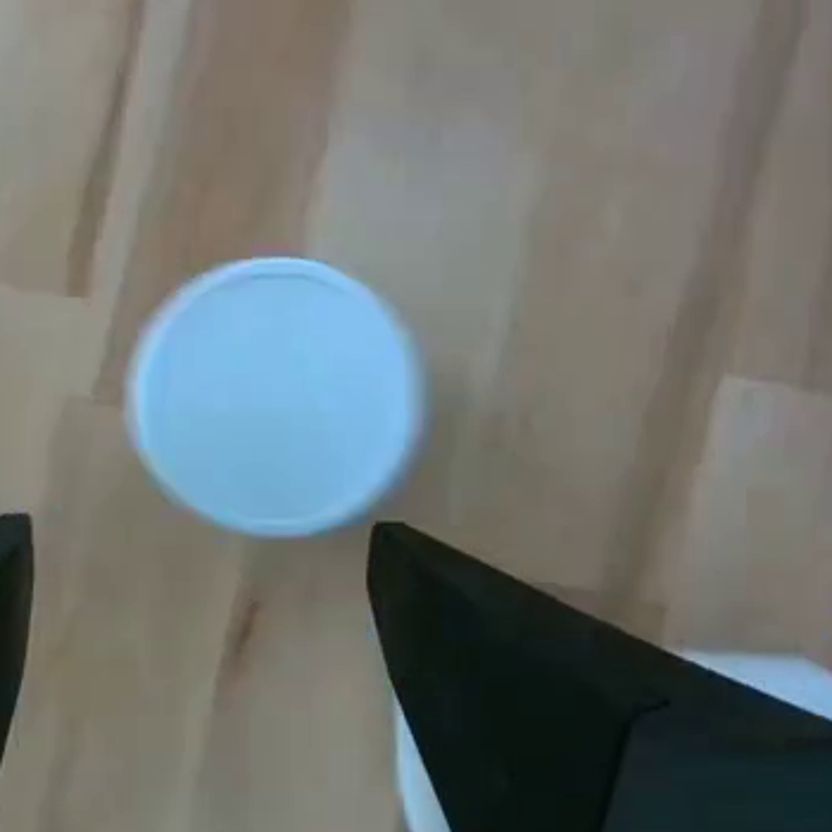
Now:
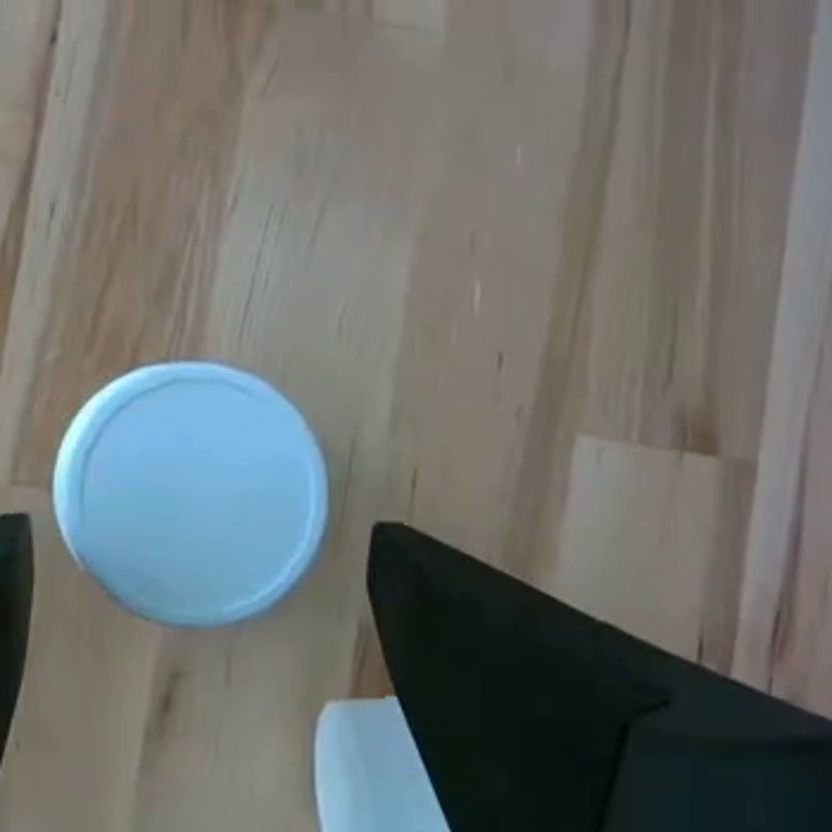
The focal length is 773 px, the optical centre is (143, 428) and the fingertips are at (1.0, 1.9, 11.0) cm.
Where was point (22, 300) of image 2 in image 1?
[114, 213]
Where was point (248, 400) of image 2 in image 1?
[338, 296]
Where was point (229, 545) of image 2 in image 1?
[310, 459]
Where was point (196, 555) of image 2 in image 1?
[273, 460]
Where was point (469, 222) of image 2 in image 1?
[610, 130]
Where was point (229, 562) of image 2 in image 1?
[310, 476]
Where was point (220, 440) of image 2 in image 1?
[305, 338]
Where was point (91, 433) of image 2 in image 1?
[166, 328]
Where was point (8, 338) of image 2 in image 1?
[98, 252]
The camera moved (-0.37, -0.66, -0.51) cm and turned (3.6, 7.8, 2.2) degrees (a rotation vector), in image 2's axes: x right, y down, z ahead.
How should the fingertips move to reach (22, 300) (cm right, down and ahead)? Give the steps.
Same point in image 1: (114, 213)
Lens distortion: small
Corrected for the turn = (114, 213) rotated by (-3.6, -7.8, -2.2) degrees = (1, 265)
Disparity in y = 265 - 300 = -35 px
Pixels from centre = 265 - 428 = -163 px
Depth = (focal length × move down - pixels from centre × move ahead) / disparity = (773 × (-0.66) - (-163) × (-0.51)) / (-35) = (-510.18 - 83.13) / (-35) = -593.31 / (-35) = 17.0 cm
Right of the camera = (x - centre x) × depth / focal length = (22 - 143) × 17.0 / 773 = -2.7 cm
Down from the camera = (y - centre y) × depth / focal length = (300 - 428) × 17.0 / 773 = -2.8 cm
From the fingertips = (right, down, depth) - fingertips = (-2.7, -2.8, 17.0) - (1.0, 1.9, 11.0) = (-3.7, -4.7, 6.0) cm
Between the fingers? no
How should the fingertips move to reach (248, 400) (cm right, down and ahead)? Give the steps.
Same point in image 1: (338, 296)
Lens distortion: small
Corrected for the turn = (338, 296) rotated by (-3.6, -7.8, -2.2) degrees = (224, 343)
Disparity in y = 343 - 400 = -57 px
Pixels from centre = 343 - 428 = -85 px
Depth = (focal length × move down - pixels from centre × move ahead) / disparity = (773 × (-0.66) - (-85) × (-0.51)) / (-57) = (-510.18 - 43.35) / (-57) = -553.53 / (-57) = 9.7 cm
Right of the camera = (x - centre x) × depth / focal length = (248 - 143) × 9.7 / 773 = 1.3 cm
Down from the camera = (y - centre y) × depth / focal length = (400 - 428) × 9.7 / 773 = -0.4 cm
From the fingertips = (right, down, depth) - fingertips = (1.3, -0.4, 9.7) - (1.0, 1.9, 11.0) = (0.3, -2.3, -1.3) cm
Between the fingers? no
